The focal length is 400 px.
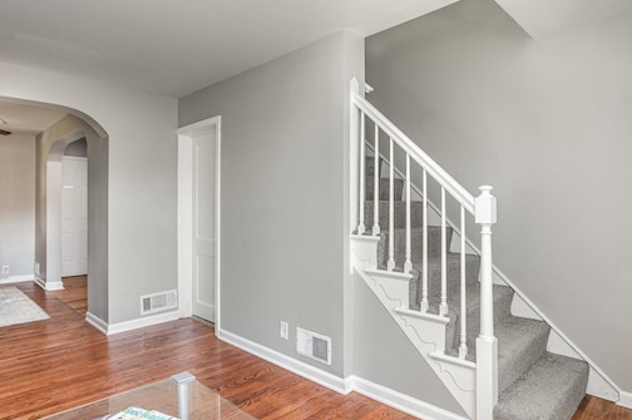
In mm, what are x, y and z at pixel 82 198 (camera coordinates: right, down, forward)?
(-4077, -197, 6812)

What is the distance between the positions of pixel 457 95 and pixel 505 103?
415mm

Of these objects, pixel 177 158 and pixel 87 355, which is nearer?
pixel 87 355

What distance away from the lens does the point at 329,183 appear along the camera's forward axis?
2.76 meters

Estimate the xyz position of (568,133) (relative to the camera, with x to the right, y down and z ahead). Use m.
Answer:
(1.65, -0.50, 2.68)

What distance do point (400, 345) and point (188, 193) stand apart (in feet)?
9.46

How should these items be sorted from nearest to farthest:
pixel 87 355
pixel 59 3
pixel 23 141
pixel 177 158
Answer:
pixel 59 3
pixel 87 355
pixel 177 158
pixel 23 141

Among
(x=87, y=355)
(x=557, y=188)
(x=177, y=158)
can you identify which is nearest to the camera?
(x=557, y=188)

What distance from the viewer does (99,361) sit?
3.15m

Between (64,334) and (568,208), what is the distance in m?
4.41

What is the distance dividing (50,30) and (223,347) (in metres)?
2.74

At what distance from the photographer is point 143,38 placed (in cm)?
276

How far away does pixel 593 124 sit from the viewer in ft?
8.49

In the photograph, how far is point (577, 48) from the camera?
8.62 ft

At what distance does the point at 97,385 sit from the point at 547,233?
3.27 metres

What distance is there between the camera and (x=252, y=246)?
11.1 feet

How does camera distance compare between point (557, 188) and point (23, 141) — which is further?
point (23, 141)

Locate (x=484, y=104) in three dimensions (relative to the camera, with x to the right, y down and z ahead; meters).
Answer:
(1.28, -0.80, 3.09)

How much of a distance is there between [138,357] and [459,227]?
2839 mm

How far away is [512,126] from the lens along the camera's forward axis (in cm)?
294

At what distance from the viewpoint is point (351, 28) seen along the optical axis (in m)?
2.68

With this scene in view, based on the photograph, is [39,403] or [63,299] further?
[63,299]

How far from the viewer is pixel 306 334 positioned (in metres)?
2.92
